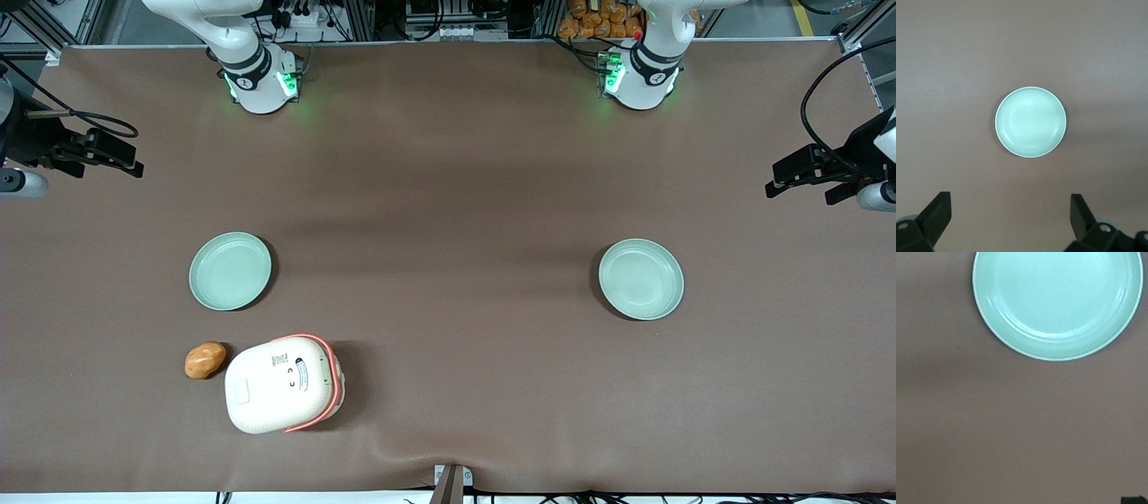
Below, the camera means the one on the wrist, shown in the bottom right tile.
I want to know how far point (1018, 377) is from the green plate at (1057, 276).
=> 0.138 metres
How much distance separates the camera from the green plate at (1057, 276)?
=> 0.577 metres
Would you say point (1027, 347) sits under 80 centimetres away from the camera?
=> yes
